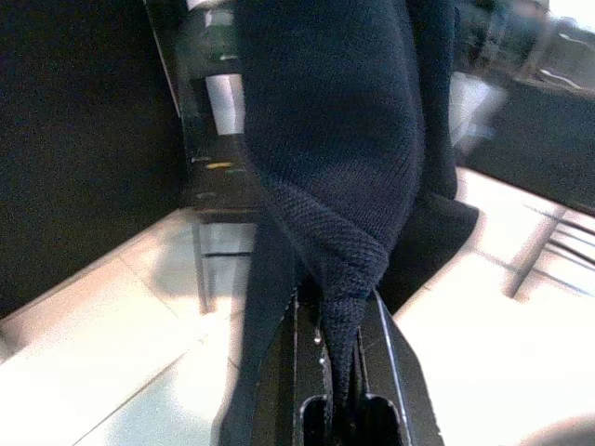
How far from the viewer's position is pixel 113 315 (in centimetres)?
101.2

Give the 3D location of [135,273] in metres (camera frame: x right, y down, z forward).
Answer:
(-0.486, 0.156, 1.121)

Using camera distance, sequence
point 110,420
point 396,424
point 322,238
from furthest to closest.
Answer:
point 110,420 → point 322,238 → point 396,424

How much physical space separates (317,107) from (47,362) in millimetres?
1093

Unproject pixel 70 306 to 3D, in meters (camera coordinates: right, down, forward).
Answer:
(-0.633, 0.236, 1.039)

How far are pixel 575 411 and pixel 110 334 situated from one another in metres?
1.10

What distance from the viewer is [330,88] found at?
0.304 ft

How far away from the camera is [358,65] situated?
3.62 inches

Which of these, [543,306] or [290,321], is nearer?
[290,321]

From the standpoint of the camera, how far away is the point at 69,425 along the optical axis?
2.655ft

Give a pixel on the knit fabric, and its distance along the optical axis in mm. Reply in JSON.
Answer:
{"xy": [344, 205], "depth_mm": 86}

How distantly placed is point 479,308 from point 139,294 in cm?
92.9

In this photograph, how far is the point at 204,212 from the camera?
0.83 meters

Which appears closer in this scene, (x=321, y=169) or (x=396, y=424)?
(x=396, y=424)

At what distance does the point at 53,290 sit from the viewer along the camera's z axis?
104.2 cm

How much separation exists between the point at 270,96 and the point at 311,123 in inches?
0.56

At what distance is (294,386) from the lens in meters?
0.06

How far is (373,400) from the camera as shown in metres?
0.06
